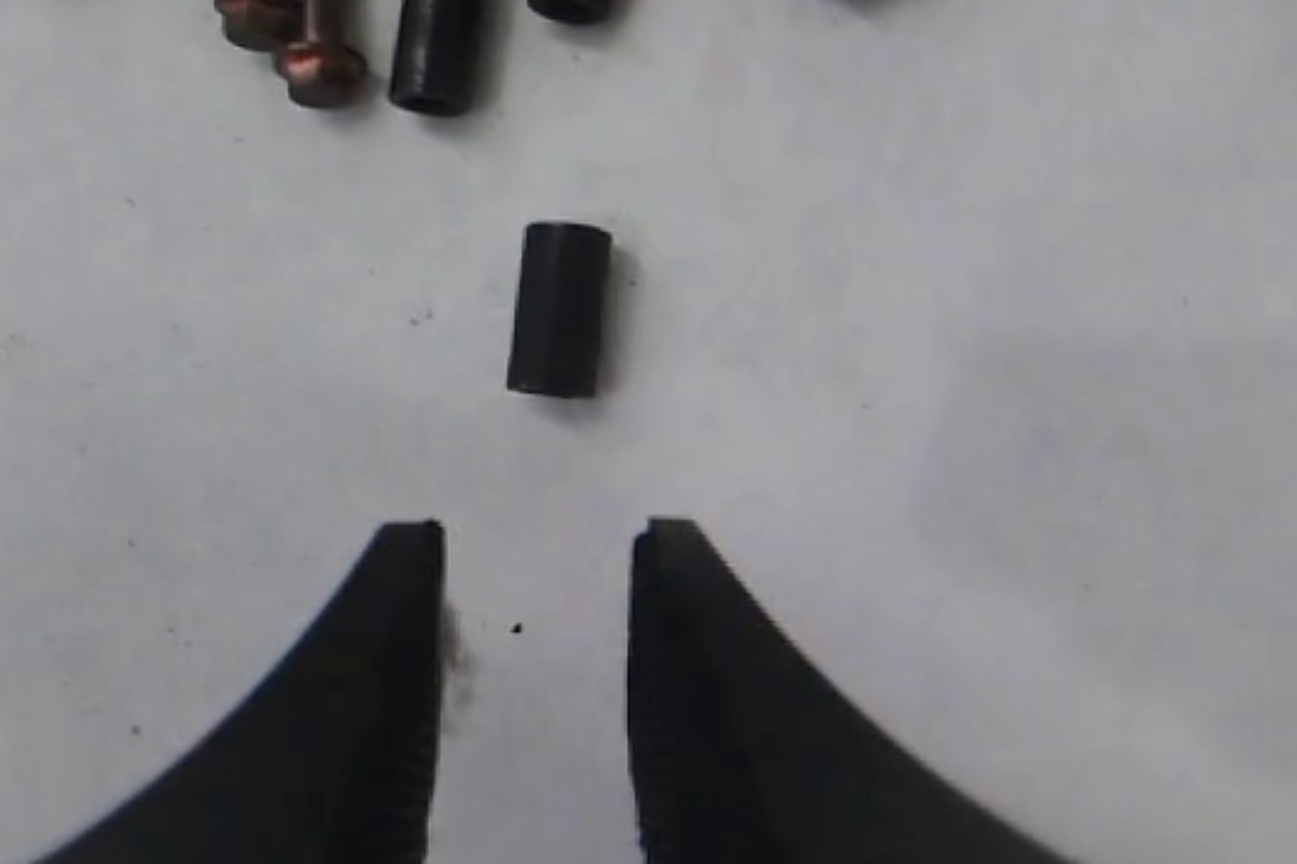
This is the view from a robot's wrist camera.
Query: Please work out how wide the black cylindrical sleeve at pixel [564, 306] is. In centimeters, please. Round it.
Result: Approximately 2cm.
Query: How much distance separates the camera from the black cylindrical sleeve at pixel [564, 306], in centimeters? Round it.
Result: Approximately 24cm.
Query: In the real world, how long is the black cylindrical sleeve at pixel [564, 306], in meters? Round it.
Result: Approximately 0.03m.
